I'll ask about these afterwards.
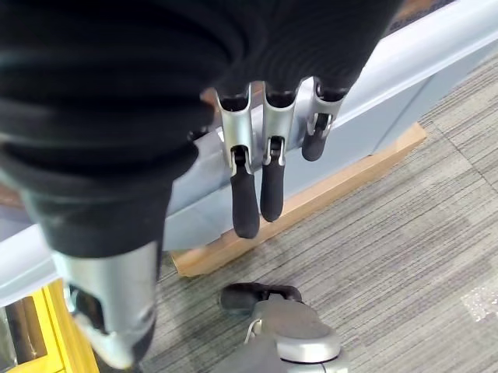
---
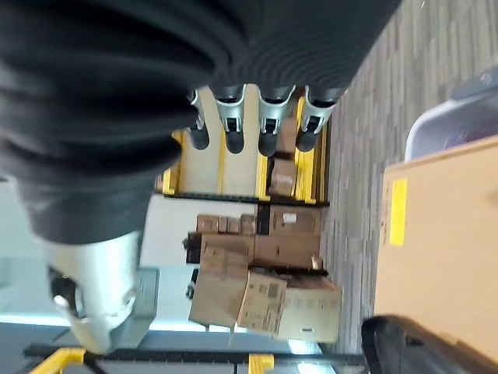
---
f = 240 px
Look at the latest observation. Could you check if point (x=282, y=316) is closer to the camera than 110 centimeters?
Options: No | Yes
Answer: No
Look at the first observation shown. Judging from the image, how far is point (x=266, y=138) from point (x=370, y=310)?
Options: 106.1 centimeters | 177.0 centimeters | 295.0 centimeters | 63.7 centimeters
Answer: 63.7 centimeters
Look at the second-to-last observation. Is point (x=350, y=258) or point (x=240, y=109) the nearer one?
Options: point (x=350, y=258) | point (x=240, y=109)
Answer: point (x=240, y=109)
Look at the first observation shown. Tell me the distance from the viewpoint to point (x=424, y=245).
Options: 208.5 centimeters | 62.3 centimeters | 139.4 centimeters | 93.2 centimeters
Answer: 62.3 centimeters
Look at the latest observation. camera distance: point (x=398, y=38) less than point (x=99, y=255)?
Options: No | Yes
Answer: No
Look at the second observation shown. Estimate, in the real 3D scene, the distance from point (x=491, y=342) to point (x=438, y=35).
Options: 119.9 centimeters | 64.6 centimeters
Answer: 119.9 centimeters
